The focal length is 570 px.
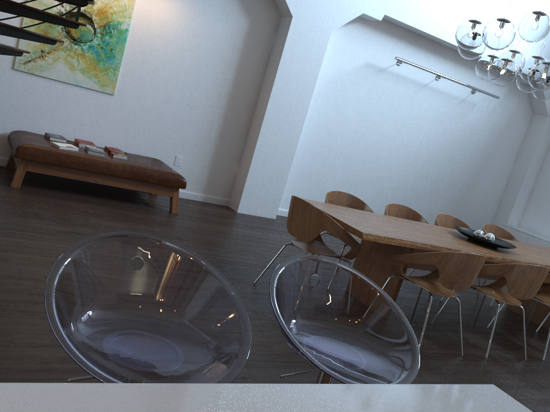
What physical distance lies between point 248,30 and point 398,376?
20.1 feet

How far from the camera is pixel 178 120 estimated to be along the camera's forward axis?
702 cm

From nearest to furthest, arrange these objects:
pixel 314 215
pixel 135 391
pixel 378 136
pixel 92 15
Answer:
pixel 135 391
pixel 314 215
pixel 92 15
pixel 378 136

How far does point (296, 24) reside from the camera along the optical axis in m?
7.07

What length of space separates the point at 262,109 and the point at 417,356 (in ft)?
19.1

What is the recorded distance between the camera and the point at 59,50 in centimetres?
615

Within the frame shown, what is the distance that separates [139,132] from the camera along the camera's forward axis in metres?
6.83

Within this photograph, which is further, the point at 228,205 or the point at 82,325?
the point at 228,205

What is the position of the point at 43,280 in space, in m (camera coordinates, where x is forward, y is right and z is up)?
(3.56, -1.48, -0.48)

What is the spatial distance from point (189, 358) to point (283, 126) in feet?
20.2

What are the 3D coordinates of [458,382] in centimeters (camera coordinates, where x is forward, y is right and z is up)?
(394, 126, -122)

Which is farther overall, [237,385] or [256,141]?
[256,141]

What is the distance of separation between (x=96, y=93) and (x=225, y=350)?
562 cm

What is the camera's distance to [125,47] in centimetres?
648

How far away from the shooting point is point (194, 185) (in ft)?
24.2

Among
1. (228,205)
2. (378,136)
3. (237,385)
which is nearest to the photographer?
(237,385)

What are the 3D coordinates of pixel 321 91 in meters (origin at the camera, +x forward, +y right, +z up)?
(7.86, 0.63, 1.57)

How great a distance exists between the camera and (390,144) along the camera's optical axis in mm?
8700

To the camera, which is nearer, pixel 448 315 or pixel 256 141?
pixel 448 315

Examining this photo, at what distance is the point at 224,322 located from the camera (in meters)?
1.53

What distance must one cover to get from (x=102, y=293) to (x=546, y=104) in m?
9.69

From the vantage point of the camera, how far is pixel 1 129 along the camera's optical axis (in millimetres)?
6106

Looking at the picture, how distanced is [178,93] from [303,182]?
225 cm
